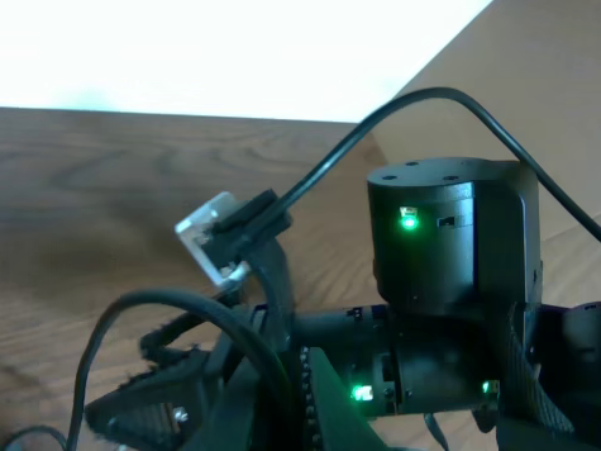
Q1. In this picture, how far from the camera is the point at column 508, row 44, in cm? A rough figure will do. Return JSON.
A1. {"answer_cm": 74}

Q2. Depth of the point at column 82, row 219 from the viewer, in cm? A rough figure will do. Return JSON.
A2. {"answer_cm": 45}

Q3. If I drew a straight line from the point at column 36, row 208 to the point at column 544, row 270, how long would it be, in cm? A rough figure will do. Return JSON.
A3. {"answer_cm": 80}

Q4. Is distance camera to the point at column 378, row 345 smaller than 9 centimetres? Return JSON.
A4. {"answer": false}

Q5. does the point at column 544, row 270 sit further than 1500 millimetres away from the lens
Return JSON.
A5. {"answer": false}

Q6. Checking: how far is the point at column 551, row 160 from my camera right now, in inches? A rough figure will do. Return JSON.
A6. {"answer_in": 28}

